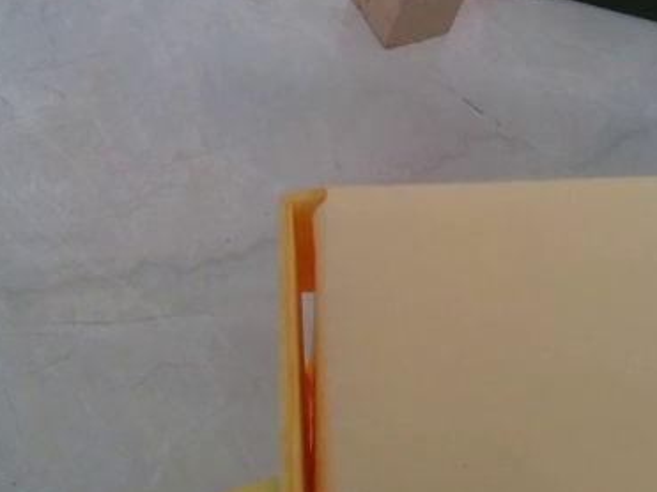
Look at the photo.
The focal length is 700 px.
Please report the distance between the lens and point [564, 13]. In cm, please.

Roughly 29.3 cm.

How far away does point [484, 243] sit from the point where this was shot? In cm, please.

Close to 5.3 cm.

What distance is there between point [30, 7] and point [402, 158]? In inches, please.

Roughly 5.6 in.

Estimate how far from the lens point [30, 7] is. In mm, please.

Roughly 245 mm.

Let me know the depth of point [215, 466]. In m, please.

0.184 m.

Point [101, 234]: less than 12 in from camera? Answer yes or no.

yes

